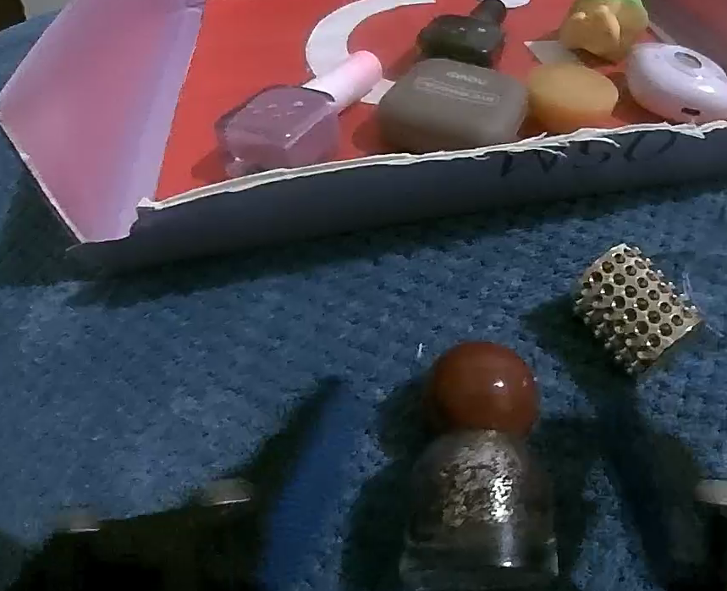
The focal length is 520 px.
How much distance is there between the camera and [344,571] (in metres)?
0.104

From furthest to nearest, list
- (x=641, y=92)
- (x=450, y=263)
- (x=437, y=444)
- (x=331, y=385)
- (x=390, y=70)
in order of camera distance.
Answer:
1. (x=390, y=70)
2. (x=641, y=92)
3. (x=450, y=263)
4. (x=331, y=385)
5. (x=437, y=444)

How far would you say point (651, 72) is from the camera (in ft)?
0.582

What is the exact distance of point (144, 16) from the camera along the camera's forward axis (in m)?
0.210

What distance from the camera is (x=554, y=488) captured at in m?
0.111

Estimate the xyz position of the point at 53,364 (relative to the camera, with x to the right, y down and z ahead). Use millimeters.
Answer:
(-96, 22, 139)

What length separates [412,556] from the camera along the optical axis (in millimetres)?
87

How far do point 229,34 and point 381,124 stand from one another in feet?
0.449

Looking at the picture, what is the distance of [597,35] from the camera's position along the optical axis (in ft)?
0.660

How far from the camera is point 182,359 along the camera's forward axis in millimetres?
139

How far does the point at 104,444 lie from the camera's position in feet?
0.409

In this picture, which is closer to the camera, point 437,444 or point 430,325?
point 437,444

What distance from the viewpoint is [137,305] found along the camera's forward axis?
15.0cm

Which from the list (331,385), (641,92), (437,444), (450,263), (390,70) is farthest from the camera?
(390,70)

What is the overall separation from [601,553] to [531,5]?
0.282m

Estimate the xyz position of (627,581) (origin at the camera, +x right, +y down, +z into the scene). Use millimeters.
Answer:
(55, 67, 94)

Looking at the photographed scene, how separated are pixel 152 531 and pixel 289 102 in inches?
5.43

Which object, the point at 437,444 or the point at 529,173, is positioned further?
the point at 529,173

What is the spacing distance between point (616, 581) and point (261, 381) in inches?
3.89

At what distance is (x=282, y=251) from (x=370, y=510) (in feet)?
0.265

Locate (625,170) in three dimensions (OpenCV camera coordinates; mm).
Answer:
(83, -40, 148)

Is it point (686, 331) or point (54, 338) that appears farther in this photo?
point (54, 338)

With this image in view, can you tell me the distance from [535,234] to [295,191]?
7.7 cm
